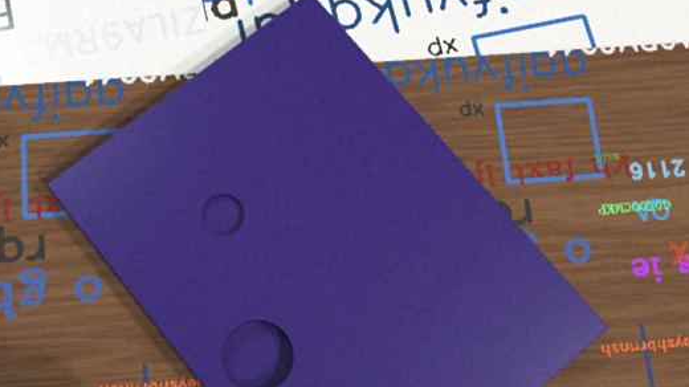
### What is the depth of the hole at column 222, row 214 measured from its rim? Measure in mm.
Roughly 3 millimetres.

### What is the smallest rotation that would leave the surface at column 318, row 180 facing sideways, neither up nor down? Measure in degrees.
Roughly 90°.

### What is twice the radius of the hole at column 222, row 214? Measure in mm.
Roughly 19 millimetres.

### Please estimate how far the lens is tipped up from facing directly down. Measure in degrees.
Roughly 16°.

